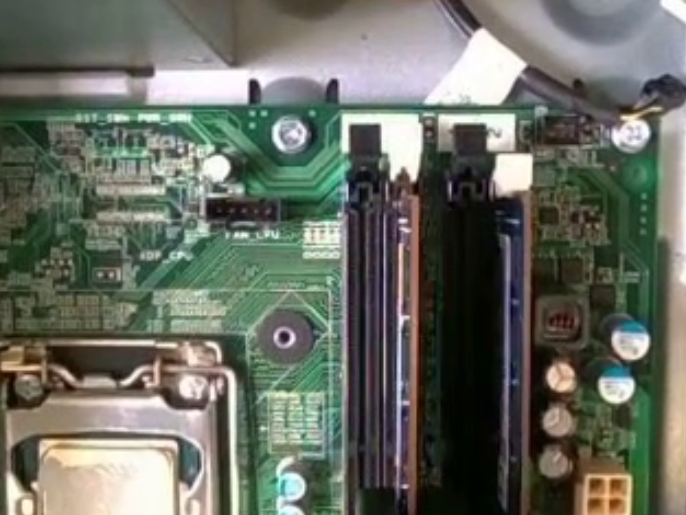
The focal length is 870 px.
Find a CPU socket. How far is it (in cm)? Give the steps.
Pixel: (117, 426)
Edge pixels: (5, 490), (233, 481)
Span in pixels = √((233 − 5)² + (490 − 481)²) = 228 px
True span ≈ 4.9 cm
Depth = focal length × true span ÷ span in pixels = 870 × 4.9 ÷ 228 = 18.7 cm
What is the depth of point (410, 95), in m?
0.19
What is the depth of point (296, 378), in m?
0.19
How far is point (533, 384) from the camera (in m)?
0.18
